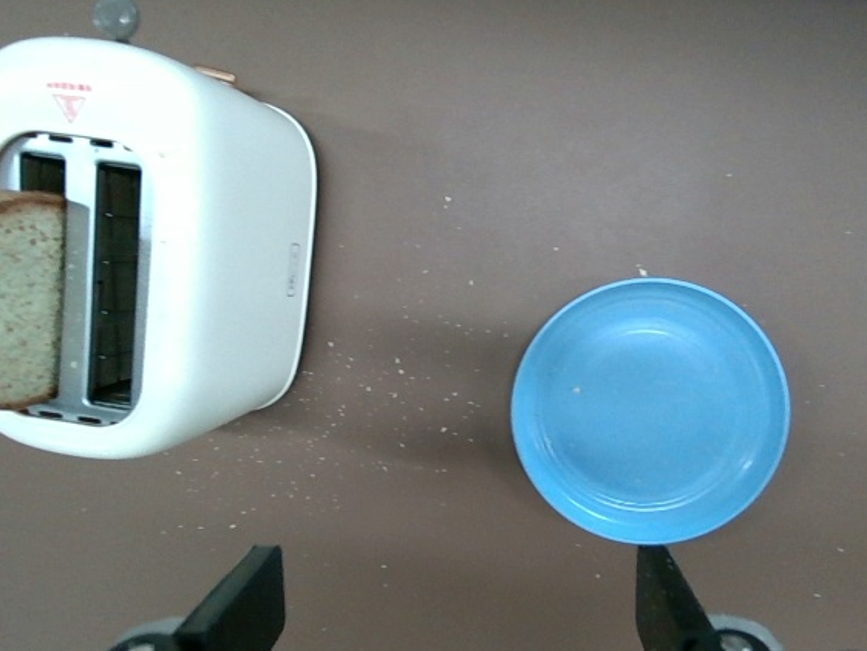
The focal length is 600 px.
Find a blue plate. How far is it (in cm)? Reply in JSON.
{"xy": [651, 398], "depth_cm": 45.2}
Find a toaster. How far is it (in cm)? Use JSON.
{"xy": [187, 177], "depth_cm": 30.1}
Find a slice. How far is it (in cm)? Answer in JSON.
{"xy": [33, 217], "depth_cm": 29.4}
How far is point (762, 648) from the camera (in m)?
0.103
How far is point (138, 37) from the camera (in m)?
0.453
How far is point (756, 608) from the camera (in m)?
0.474
